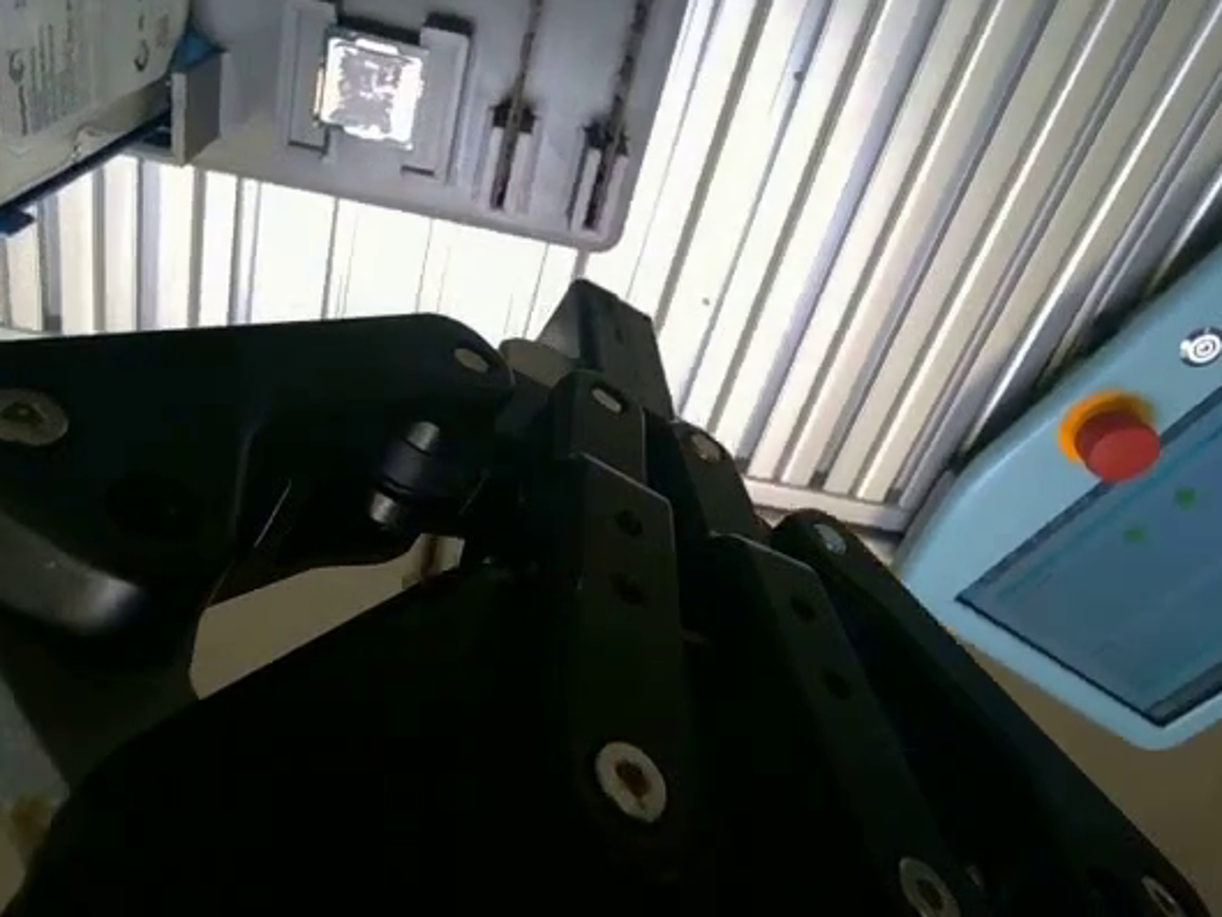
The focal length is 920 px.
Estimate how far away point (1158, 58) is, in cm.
34.0
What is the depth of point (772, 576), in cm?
9.3
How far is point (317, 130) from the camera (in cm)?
33.9
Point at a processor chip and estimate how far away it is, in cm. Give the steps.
Pixel: (370, 88)
Edges: (321, 78), (419, 98)
Size in the image = sqrt((419 - 321)**2 + (98 - 78)**2) = 100 px
Actual size ~ 3.5 cm
Distance = focal length * actual size / size in the image = 920 * 3.5 / 100 = 32.2 cm
